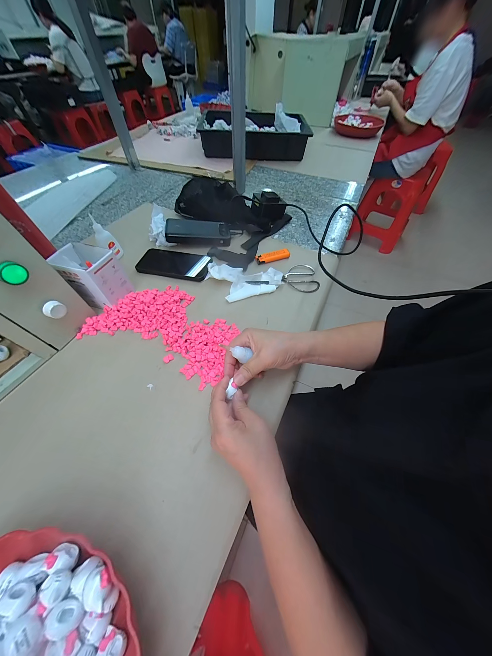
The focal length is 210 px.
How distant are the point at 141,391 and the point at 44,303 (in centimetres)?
19.8

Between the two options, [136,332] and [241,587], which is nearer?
[136,332]

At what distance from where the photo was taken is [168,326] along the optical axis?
0.377 meters

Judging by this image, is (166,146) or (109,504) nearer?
(109,504)

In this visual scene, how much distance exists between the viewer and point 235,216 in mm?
557

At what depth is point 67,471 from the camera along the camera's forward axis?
0.862ft

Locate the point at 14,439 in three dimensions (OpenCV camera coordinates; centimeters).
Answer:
(-31.7, 15.2, 28.5)

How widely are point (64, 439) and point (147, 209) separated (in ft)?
2.117

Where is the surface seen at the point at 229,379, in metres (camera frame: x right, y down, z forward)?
(-0.023, 0.068, 0.277)

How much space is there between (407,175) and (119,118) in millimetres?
1715

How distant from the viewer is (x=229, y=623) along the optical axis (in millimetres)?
583

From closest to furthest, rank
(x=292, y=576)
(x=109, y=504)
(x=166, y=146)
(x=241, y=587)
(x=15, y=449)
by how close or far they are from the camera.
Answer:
(x=292, y=576) → (x=109, y=504) → (x=15, y=449) → (x=241, y=587) → (x=166, y=146)

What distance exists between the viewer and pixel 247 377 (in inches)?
11.11

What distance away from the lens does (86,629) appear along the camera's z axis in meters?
0.181

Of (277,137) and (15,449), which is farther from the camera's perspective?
(277,137)

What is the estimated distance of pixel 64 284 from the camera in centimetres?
33.3

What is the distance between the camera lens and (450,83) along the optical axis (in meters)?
1.083

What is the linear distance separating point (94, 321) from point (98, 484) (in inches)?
10.25

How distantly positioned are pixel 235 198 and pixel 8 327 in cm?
52.2

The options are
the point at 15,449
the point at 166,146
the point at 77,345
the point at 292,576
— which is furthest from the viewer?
the point at 166,146

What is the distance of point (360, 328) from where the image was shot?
334 millimetres

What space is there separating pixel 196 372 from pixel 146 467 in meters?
0.136

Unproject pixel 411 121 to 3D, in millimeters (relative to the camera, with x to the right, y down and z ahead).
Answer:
(974, -1218, 1228)
